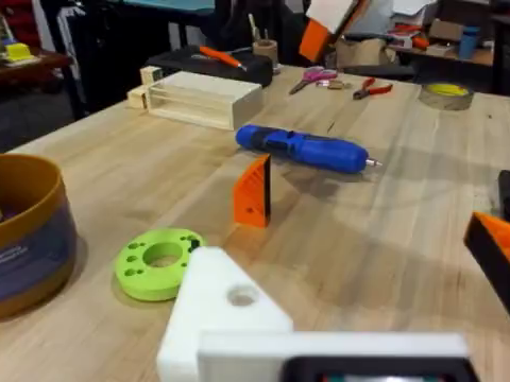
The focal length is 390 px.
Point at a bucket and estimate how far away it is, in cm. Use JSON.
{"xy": [6, 233], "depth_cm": 29.3}
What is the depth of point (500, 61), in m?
1.601
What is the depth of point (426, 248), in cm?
42.8
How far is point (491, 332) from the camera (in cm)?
33.7
